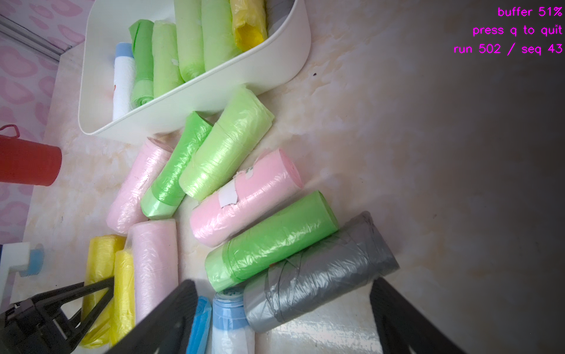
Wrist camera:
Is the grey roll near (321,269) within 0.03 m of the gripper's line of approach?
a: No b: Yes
a
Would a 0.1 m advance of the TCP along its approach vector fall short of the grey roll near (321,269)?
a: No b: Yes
a
